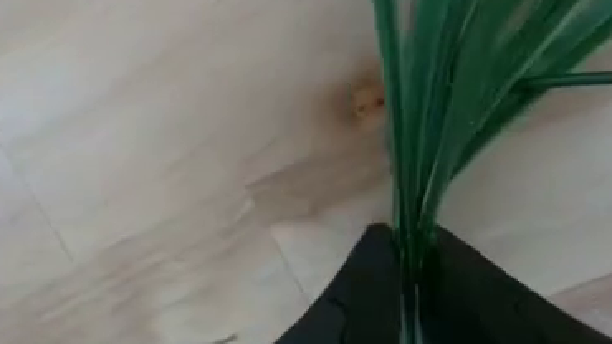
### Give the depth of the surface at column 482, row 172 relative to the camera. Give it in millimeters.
About 97 mm from the camera.

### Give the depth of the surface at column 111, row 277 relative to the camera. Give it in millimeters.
About 117 mm from the camera.

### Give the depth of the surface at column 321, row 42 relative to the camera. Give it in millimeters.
About 96 mm from the camera.

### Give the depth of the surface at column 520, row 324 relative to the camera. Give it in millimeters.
About 64 mm from the camera.

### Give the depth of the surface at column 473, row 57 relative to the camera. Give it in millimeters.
About 90 mm from the camera.

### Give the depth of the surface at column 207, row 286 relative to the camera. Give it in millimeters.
About 114 mm from the camera.

